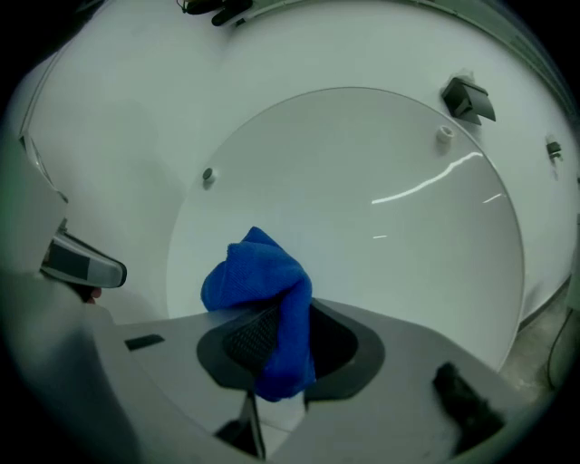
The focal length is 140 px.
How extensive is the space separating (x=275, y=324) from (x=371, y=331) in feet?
0.224

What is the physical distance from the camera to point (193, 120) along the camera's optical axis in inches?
17.34

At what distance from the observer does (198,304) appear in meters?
0.132

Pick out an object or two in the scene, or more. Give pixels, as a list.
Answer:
- cloth [265, 289]
- lid [381, 200]

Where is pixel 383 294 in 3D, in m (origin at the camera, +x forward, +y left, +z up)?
(0.105, -0.084, -0.058)

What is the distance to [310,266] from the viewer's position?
0.414ft

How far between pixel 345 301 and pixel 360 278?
0.081 ft

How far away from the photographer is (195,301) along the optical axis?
0.134 m

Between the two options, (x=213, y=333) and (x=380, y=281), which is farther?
(x=380, y=281)

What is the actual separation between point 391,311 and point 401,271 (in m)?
0.038

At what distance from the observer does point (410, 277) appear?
0.101m

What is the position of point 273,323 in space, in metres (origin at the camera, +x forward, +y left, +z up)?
(0.086, 0.013, -0.066)

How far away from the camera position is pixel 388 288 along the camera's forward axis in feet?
0.345

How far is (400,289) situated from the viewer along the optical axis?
0.333 feet

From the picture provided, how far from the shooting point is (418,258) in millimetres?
99

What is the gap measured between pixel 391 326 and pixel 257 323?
0.069 meters
